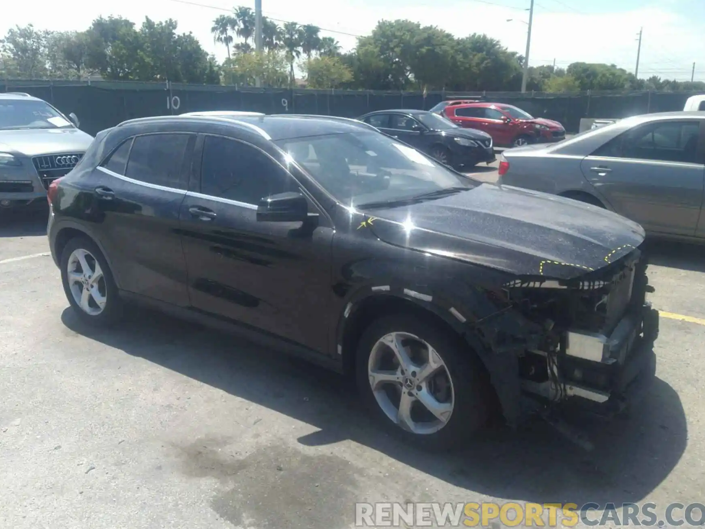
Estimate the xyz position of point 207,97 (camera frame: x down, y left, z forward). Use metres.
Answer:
(-5.47, 4.74, 20.97)

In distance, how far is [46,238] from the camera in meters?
8.78

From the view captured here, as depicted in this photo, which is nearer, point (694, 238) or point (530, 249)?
point (530, 249)

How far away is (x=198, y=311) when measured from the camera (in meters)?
4.47

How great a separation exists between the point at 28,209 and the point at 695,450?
9.42 metres

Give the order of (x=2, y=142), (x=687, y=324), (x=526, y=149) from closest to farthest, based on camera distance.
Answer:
(x=687, y=324) < (x=526, y=149) < (x=2, y=142)

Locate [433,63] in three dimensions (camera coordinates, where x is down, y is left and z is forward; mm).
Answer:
(-17947, -7238, 56992)

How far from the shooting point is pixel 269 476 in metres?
3.31

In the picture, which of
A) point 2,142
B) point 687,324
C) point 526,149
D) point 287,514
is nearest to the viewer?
point 287,514

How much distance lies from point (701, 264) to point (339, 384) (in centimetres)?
476

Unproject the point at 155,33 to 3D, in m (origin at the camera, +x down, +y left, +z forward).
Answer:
(-21.67, 18.48, 60.28)

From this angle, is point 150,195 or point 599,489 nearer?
point 599,489

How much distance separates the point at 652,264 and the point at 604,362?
448 centimetres

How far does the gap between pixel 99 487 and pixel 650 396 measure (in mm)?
3242

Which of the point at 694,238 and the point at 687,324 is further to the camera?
the point at 694,238

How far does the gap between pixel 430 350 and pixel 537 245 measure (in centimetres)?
76

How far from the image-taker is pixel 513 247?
3184 mm

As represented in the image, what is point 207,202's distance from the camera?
428 cm

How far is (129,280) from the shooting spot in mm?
4895

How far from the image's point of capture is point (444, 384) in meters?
3.33

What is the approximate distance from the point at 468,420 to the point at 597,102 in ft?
104

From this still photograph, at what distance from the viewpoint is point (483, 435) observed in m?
3.62

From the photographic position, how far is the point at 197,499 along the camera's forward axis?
3.14 meters
